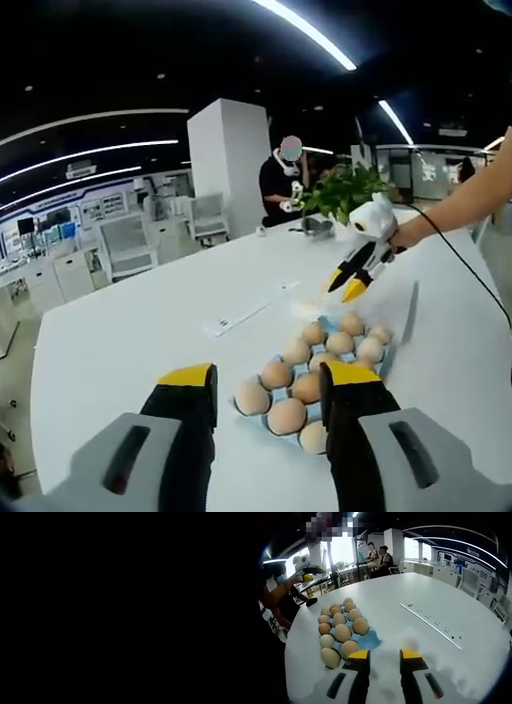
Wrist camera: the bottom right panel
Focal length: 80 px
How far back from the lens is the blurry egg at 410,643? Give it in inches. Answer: 6.1 in.
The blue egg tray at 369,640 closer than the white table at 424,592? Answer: Yes.
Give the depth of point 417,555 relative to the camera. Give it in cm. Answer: Maybe 454.7 cm.
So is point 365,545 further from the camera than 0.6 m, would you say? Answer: Yes.
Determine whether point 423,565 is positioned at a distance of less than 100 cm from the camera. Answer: No.
